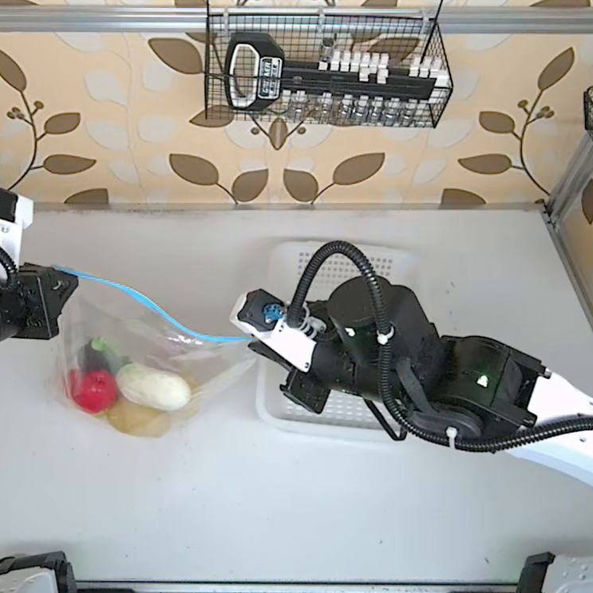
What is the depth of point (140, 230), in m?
1.223
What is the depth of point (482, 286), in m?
1.103
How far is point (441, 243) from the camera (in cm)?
124.2
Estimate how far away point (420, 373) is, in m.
0.481
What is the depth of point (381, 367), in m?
0.472
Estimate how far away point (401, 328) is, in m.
0.463
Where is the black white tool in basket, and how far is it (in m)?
(257, 78), 0.857 m
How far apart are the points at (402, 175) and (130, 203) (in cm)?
57.1
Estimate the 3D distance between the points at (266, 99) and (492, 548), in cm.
72.5
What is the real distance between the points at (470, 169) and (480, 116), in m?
0.129
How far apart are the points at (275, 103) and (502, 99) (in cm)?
46.4
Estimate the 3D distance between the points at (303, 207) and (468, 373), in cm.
80.8
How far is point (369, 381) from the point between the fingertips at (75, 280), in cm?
34.6
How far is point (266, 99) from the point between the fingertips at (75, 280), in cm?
41.7
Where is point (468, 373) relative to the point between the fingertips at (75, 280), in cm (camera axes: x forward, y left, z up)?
-18.6, -36.7, -7.0
